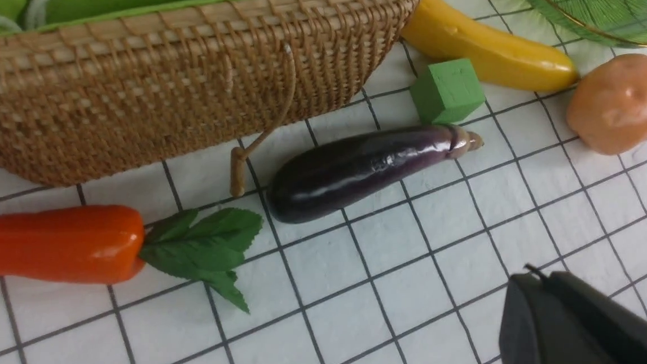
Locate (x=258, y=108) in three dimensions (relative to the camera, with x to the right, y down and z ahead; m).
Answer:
(-0.037, -0.042, 0.289)

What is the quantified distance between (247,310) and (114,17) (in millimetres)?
173

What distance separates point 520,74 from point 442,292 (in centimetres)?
17.5

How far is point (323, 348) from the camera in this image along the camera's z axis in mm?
306

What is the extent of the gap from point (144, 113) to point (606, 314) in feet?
0.716

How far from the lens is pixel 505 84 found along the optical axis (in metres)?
0.398

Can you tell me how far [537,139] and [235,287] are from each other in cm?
26.4

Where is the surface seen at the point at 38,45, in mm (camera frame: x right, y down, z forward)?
(-105, -50, 193)

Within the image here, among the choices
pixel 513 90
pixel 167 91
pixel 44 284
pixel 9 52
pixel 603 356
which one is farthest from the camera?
pixel 513 90

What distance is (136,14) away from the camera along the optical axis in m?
0.209

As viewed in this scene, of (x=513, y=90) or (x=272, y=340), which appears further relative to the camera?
(x=513, y=90)

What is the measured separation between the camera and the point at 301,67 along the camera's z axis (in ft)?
0.862

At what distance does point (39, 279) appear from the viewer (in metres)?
0.263

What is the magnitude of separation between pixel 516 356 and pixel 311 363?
21.8 cm

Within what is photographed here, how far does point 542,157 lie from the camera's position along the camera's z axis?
0.395 metres

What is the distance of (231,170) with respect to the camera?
0.304 meters

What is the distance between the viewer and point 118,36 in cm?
20.4

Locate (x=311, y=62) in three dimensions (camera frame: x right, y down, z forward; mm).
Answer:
(-6, -61, 261)

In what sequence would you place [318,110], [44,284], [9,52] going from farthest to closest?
1. [318,110]
2. [44,284]
3. [9,52]

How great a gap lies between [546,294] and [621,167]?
37.2 cm

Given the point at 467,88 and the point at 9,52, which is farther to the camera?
the point at 467,88

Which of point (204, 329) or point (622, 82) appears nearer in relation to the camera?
point (204, 329)

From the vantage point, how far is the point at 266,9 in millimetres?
227
